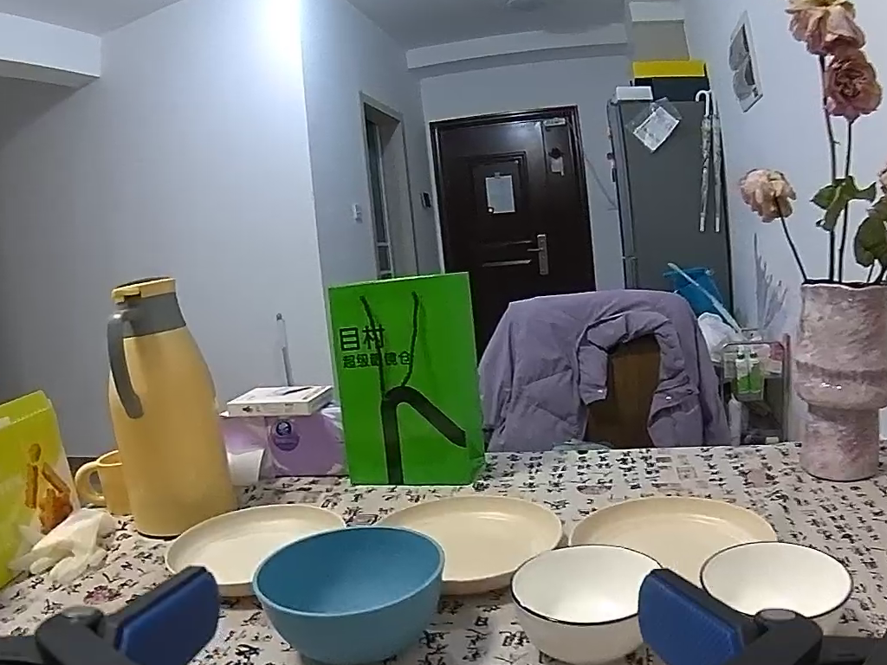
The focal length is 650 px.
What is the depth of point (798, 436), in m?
1.947
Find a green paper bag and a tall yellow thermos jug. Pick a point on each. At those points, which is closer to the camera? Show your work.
Green paper bag: pixel (402, 333), depth ≈ 82.3 cm
Tall yellow thermos jug: pixel (161, 392), depth ≈ 71.8 cm
Depths: 71.8 < 82.3
Closer to the camera: tall yellow thermos jug
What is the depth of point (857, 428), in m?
0.665
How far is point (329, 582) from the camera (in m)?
0.540
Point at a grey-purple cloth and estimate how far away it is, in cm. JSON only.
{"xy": [541, 369], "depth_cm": 146.1}
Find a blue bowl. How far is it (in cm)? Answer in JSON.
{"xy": [349, 623], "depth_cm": 41.9}
